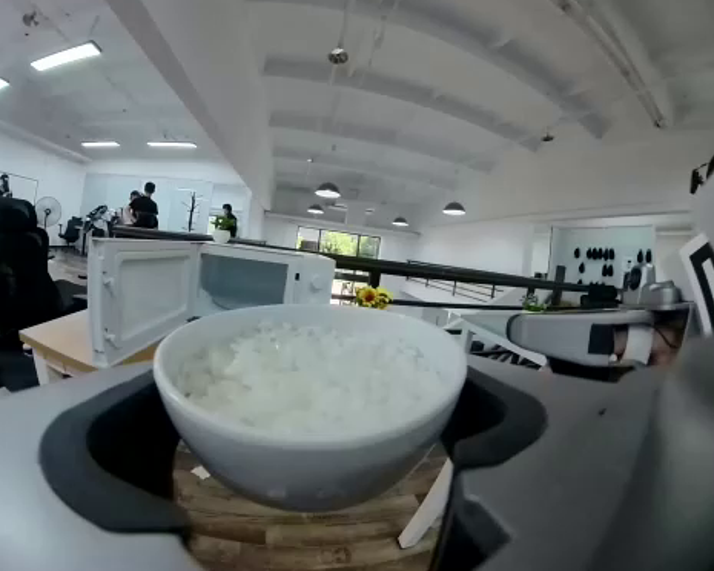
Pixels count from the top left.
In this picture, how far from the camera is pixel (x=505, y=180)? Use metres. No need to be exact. ~5.01 metres
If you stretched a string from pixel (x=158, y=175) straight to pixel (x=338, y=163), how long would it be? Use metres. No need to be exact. ~4.17 metres
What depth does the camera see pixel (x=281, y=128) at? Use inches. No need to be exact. ~146 inches
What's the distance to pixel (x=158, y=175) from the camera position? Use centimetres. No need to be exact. ~345 centimetres
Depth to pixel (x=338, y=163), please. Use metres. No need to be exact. ~4.99 metres
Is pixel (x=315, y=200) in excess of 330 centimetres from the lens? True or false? True
